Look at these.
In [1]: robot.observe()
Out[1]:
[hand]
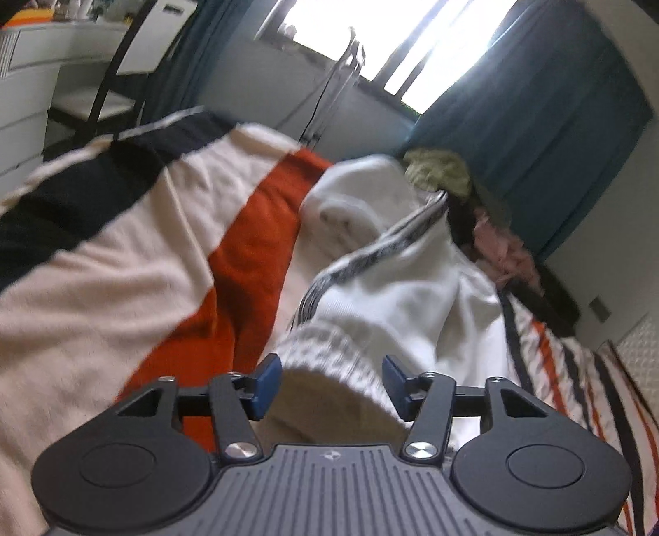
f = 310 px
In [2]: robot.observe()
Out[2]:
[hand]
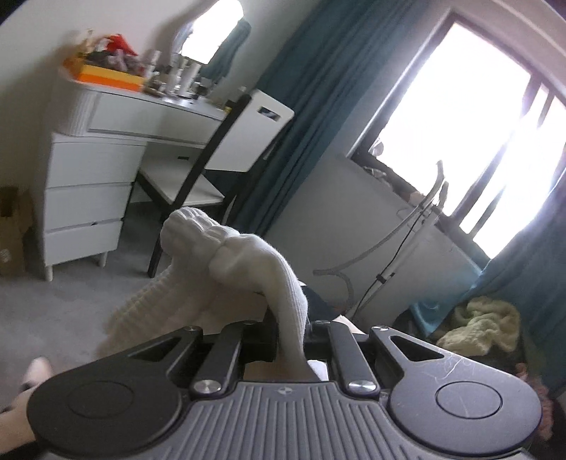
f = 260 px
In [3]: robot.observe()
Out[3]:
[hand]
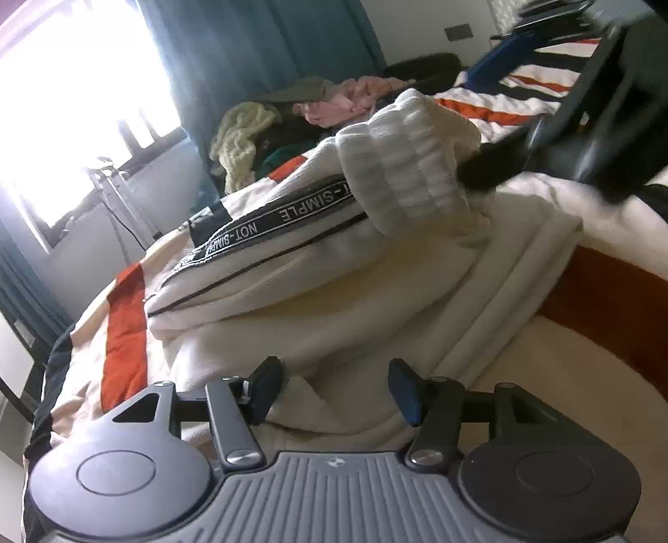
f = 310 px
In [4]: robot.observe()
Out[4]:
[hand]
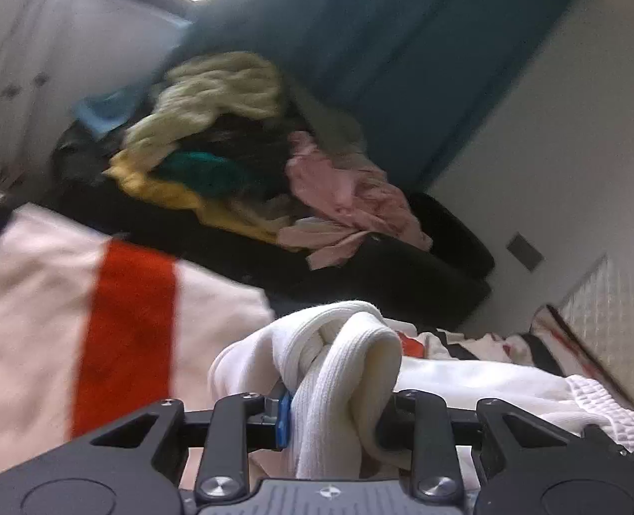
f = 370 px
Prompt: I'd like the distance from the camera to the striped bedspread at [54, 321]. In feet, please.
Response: about 1.0 feet

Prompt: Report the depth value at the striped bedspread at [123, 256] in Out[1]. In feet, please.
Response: about 0.7 feet

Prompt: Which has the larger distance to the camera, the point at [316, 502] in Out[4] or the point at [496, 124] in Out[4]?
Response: the point at [496, 124] in Out[4]

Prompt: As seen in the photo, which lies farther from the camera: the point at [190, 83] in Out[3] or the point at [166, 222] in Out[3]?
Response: the point at [166, 222] in Out[3]

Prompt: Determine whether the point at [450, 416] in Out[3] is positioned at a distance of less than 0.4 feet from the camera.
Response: yes

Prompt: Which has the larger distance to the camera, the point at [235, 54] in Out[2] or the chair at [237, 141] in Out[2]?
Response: the point at [235, 54] in Out[2]

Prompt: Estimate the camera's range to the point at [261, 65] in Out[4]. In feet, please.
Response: about 3.9 feet

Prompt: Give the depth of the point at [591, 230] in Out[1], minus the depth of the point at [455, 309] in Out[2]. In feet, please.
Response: 1.5 feet

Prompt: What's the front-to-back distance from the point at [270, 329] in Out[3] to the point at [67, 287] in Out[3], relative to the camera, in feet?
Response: about 3.8 feet

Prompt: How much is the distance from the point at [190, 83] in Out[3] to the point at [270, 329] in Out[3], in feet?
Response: about 5.6 feet

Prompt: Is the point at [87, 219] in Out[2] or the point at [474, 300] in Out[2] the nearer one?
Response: the point at [87, 219] in Out[2]

